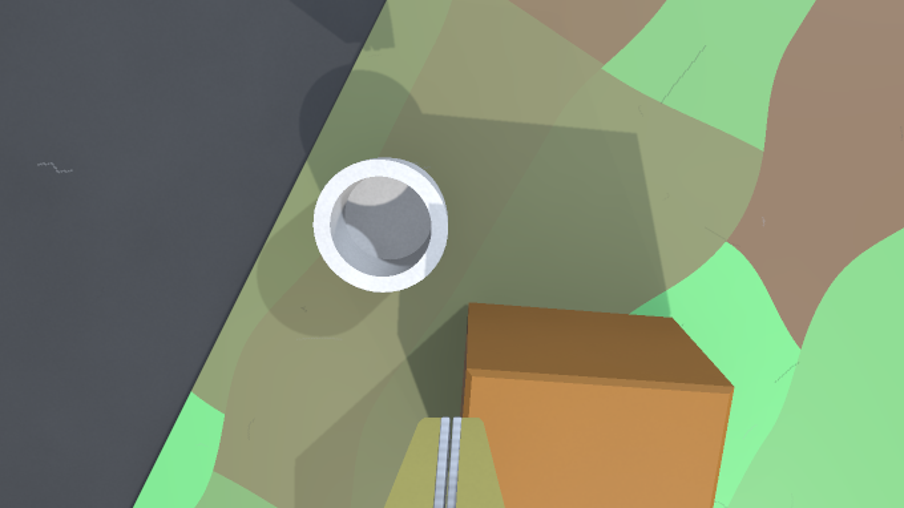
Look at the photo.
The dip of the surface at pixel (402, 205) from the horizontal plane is 0°.
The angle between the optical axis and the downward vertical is 11°.
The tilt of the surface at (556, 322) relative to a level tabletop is 90°.
